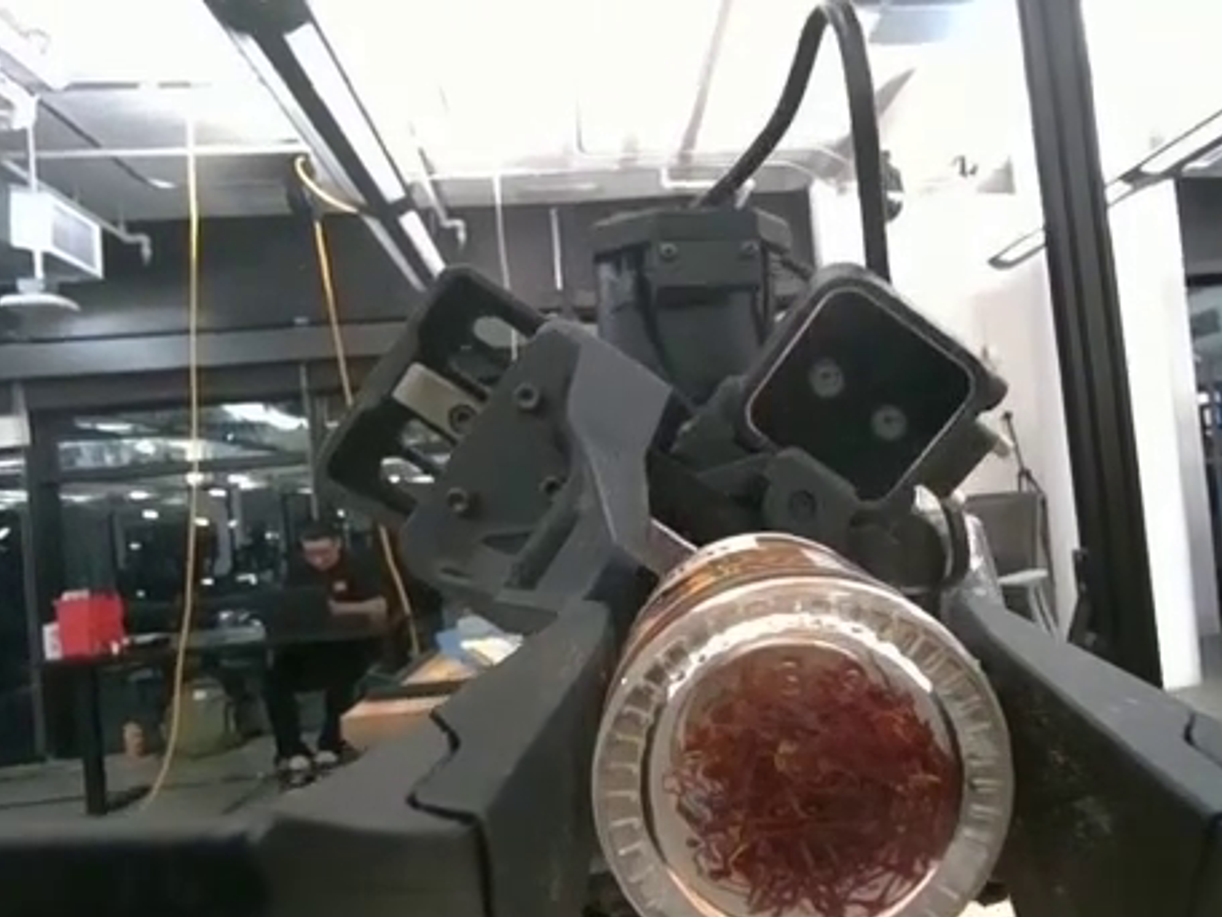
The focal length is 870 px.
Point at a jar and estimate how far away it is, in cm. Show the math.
Position in the image: (805, 741)
Opposite edges: (596, 749), (1008, 749)
Apparent span = 1008 - 596 = 412 px
Real span: about 3.9 cm
Depth = focal length * real span / apparent span = 870 * 3.9 / 412 = 8.2 cm
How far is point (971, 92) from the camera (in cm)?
367.9
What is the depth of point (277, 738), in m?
3.954
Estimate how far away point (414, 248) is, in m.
3.359
